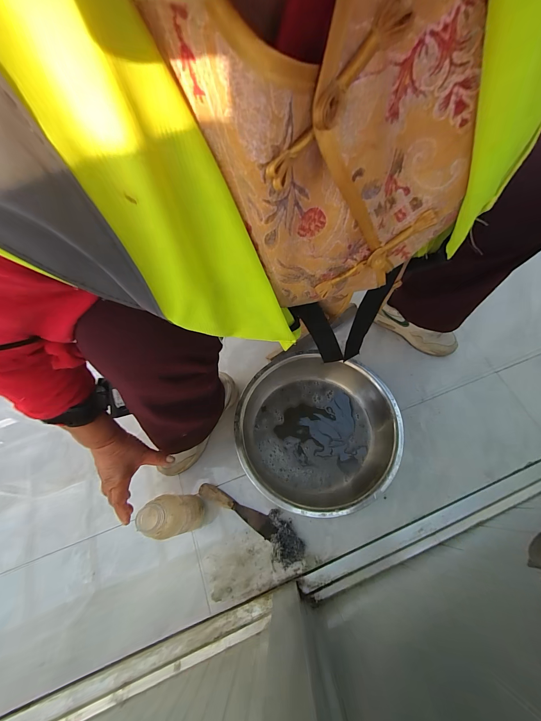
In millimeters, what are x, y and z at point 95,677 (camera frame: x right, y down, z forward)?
(-294, 539, 453)

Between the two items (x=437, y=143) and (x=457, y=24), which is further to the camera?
(x=437, y=143)

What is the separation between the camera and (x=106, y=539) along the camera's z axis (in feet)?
1.807

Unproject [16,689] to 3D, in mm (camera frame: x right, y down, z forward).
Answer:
(-425, 555, 454)

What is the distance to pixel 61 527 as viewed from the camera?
553 mm

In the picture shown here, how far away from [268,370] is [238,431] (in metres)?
0.148

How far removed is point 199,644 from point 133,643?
0.123 metres

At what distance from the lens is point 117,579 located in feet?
1.725

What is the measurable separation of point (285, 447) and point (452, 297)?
45.8cm

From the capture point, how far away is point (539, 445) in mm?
603

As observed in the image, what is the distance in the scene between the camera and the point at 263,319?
0.217 metres

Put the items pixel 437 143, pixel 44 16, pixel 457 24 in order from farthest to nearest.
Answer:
pixel 437 143 > pixel 457 24 > pixel 44 16

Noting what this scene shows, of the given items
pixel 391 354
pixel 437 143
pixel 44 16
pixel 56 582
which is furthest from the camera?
pixel 391 354

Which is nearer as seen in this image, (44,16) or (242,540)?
(44,16)

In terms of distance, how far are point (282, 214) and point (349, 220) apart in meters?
0.042

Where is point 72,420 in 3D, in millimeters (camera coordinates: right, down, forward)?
(-256, 81, 370)

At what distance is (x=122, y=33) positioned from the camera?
102mm

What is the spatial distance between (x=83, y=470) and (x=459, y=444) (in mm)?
849

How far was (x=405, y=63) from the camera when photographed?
0.412 ft

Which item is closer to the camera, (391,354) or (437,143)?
(437,143)

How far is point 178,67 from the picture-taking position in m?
0.117

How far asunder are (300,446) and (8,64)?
0.594m

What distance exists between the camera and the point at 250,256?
0.173m
